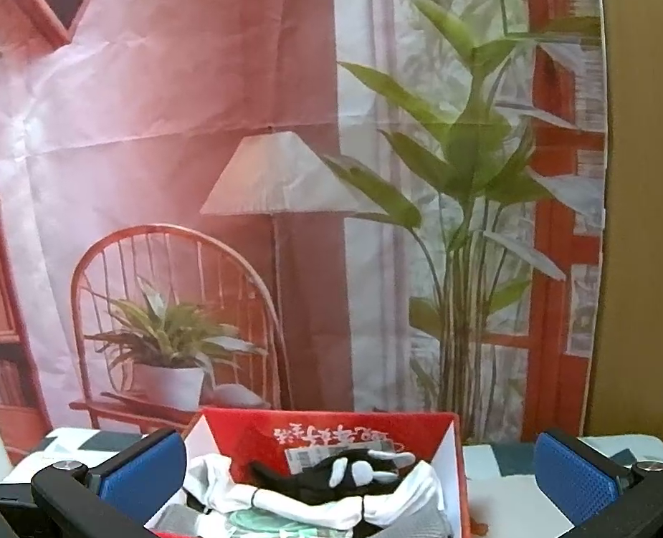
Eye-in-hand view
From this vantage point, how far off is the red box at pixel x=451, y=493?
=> Its depth is about 47.1cm.
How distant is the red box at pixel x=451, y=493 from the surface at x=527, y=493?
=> 19.7cm
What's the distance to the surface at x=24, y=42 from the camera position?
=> It's about 79.9cm away.
